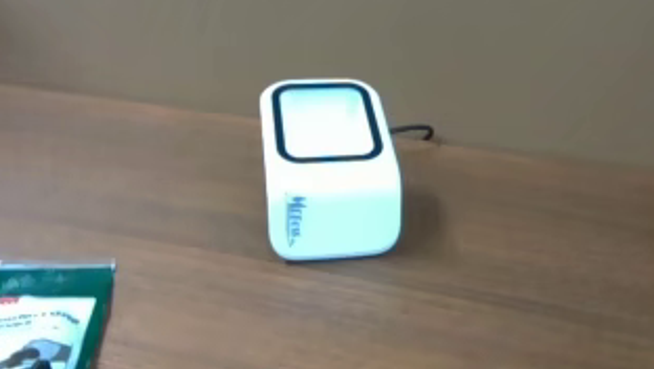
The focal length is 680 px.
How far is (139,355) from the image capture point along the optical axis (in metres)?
0.38

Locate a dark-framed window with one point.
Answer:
(328, 122)

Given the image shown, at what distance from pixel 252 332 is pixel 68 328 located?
0.10 m

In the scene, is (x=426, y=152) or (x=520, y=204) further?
(x=426, y=152)

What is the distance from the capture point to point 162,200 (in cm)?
53.4

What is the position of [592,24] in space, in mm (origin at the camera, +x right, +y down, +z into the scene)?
(222, -134, 545)

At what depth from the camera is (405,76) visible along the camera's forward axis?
62.0cm

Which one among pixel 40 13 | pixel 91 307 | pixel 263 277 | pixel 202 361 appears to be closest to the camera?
pixel 202 361

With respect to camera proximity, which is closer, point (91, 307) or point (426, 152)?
point (91, 307)

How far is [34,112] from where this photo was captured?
68.6cm

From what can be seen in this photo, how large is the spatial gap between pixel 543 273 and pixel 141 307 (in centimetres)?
25.6

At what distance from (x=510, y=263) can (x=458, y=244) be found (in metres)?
0.04

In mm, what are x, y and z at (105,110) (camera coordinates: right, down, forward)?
(-217, -75, 694)

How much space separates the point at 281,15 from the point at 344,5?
6.2cm

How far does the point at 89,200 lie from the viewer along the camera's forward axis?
0.53 metres

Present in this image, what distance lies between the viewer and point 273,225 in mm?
449

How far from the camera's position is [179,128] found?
25.89 inches

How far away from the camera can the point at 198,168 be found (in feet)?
1.91
